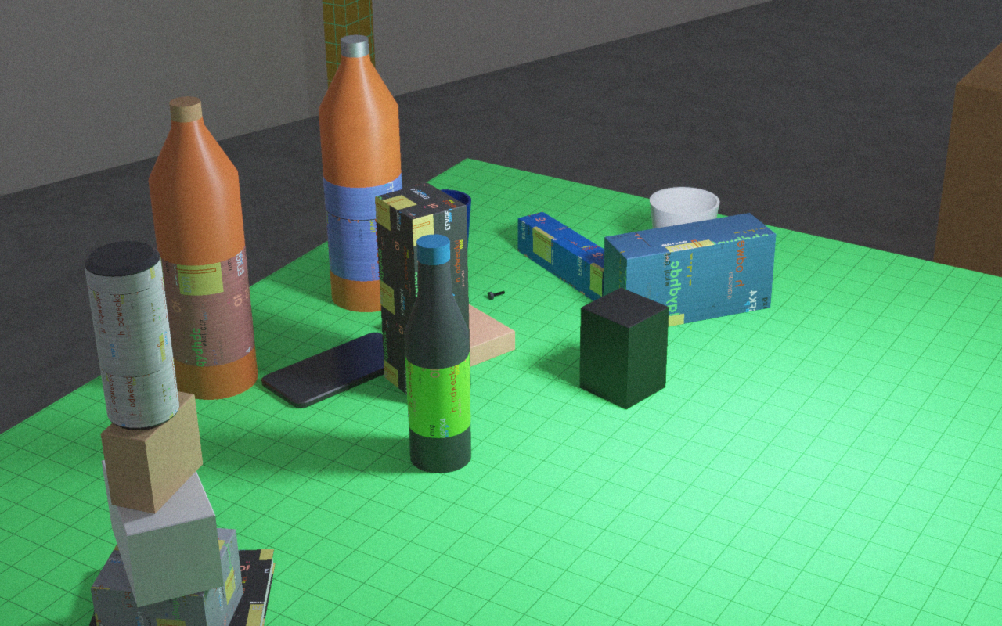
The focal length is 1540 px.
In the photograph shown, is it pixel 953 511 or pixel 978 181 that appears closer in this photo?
pixel 953 511

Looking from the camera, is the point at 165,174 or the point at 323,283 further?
the point at 323,283

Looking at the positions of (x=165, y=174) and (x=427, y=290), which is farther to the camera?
(x=165, y=174)

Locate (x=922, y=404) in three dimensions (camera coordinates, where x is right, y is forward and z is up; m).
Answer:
(0.431, 1.573, -0.094)

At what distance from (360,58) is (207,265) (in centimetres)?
29.9

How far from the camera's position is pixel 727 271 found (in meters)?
1.724

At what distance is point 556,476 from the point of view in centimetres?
146.6

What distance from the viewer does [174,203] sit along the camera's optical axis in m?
1.499

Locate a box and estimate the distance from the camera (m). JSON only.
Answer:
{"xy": [169, 545], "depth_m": 1.152}

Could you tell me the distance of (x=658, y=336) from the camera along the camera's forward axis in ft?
5.150

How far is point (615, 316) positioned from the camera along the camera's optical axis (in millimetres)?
1548

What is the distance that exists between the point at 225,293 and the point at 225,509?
0.242 meters

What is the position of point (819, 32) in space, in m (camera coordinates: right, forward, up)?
(1.097, 5.287, 0.965)

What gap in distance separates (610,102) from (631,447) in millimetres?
3276

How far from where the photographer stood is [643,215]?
200.4 cm

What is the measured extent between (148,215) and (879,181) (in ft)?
6.331

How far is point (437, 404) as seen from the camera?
143.6 cm

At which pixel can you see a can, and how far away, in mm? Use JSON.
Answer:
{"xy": [132, 334], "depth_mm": 1100}

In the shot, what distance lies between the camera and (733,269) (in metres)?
1.726
